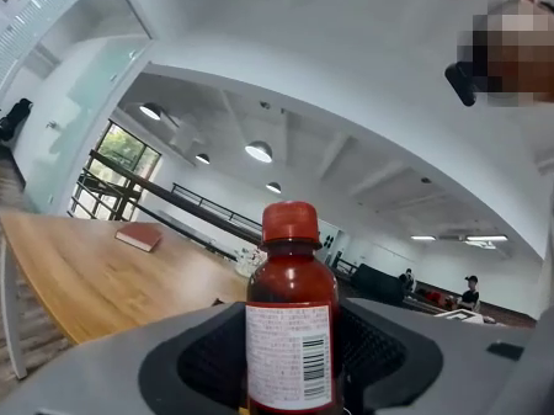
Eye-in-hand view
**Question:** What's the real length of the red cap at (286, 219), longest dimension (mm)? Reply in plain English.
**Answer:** Based on the photo, the length of the red cap at (286, 219) is estimated at 28mm.

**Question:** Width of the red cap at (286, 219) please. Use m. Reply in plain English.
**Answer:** A gripper closing on the red cap at (286, 219) needs an opening of about 0.02m.

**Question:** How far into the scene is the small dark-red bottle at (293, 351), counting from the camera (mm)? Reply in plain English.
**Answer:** The camera sees the small dark-red bottle at (293, 351) at a depth of 68mm.

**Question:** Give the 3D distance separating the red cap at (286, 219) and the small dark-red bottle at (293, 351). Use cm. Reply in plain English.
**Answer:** Going straight from the red cap at (286, 219) to the small dark-red bottle at (293, 351) covers 6cm.

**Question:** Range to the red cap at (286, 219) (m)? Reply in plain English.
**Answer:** Measured from the camera, the red cap at (286, 219) is 0.09m away.

